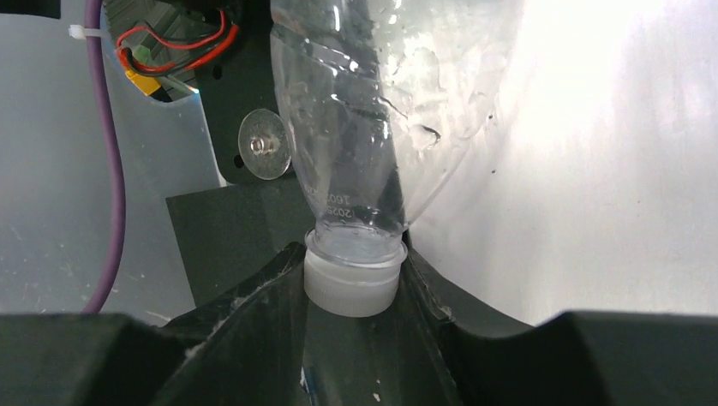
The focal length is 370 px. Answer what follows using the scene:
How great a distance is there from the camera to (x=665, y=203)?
0.350 ft

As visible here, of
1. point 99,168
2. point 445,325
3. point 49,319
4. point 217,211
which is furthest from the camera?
point 99,168

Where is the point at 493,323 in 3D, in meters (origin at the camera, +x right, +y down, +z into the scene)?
(0.025, 0.022, 0.069)

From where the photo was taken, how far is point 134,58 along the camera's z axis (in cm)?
16.4

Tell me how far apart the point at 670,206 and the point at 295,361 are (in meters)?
0.12

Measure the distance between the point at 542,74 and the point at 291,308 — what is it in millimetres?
103

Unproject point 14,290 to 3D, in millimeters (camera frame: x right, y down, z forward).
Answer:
(-336, 86, 355)

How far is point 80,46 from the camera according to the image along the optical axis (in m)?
0.22

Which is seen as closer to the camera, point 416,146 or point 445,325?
point 445,325

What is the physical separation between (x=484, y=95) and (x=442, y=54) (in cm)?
2.0

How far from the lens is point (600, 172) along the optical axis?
0.11 meters

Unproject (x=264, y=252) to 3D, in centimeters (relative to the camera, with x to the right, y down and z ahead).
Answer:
(-4.7, 2.4, 18.2)

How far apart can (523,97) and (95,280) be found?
0.31 metres

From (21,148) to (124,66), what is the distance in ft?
0.63

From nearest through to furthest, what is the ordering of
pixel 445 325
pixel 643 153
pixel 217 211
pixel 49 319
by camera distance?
pixel 49 319, pixel 445 325, pixel 643 153, pixel 217 211

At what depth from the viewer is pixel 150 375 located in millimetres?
40

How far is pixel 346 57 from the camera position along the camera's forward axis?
109 millimetres

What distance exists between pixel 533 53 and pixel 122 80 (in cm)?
21.0

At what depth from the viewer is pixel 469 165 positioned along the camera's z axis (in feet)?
0.43

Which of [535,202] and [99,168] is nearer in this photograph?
[535,202]

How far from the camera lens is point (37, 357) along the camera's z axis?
1.21 inches

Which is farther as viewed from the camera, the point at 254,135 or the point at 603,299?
the point at 254,135

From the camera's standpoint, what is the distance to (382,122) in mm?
112
